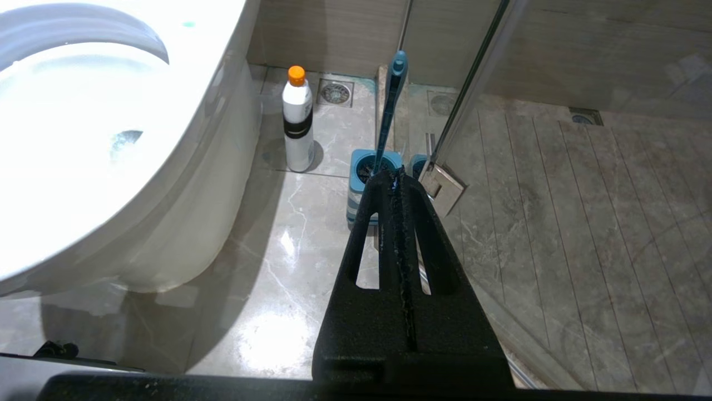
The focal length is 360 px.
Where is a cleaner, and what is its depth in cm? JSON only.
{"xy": [297, 113], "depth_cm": 71.5}
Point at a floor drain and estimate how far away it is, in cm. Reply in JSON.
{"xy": [335, 91], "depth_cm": 101.0}
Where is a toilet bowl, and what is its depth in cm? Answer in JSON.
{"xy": [129, 102], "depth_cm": 61.5}
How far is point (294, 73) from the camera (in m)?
0.681
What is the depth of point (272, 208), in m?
0.818
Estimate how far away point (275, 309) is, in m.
0.713
